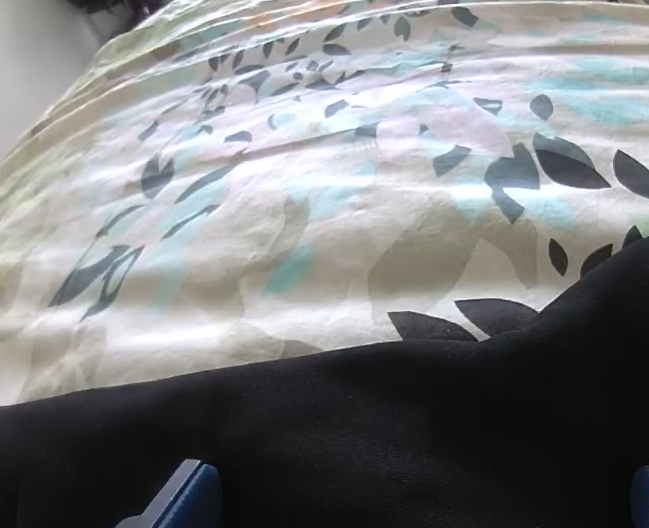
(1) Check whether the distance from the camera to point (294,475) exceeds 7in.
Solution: no
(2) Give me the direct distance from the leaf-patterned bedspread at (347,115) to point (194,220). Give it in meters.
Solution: 0.097m
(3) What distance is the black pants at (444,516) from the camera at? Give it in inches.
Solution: 3.3in
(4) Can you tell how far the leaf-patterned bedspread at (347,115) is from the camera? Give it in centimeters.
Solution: 25.9cm
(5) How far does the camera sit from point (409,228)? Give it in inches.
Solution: 7.0in
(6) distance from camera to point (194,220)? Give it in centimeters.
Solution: 23.7cm
